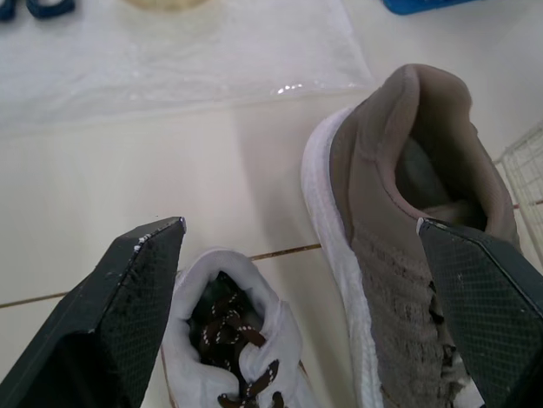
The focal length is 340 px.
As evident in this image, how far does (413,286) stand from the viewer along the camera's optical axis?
0.494 feet

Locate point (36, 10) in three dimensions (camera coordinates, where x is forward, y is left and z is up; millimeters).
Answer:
(295, 207, 170)

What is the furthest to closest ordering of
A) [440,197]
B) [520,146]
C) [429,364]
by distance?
[520,146] → [440,197] → [429,364]

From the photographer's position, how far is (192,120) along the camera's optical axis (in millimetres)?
270

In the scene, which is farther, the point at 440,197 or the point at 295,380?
the point at 440,197

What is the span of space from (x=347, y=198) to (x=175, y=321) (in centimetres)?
11.1

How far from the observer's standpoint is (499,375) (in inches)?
2.61

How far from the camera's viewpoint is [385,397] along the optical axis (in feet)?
0.597

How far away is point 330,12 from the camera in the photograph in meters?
0.331

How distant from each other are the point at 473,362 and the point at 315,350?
15.0 cm

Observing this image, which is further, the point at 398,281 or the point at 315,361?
the point at 315,361

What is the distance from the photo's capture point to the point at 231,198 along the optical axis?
248 mm

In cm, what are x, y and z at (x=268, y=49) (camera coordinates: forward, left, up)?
(30.7, 0.3, 14.0)

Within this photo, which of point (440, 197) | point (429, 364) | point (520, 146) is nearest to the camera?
point (429, 364)

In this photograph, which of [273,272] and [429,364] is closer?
[429,364]

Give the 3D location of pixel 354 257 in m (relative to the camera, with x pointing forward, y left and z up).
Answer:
(0.196, -0.047, -0.030)

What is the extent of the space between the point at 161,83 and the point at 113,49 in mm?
56

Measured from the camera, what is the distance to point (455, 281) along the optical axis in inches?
3.20

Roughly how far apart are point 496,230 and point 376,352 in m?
0.087

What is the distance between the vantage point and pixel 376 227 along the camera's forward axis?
0.164m

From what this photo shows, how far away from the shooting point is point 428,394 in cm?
15.2

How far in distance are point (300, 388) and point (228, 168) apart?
0.156 m

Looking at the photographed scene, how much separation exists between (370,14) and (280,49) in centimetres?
10.6
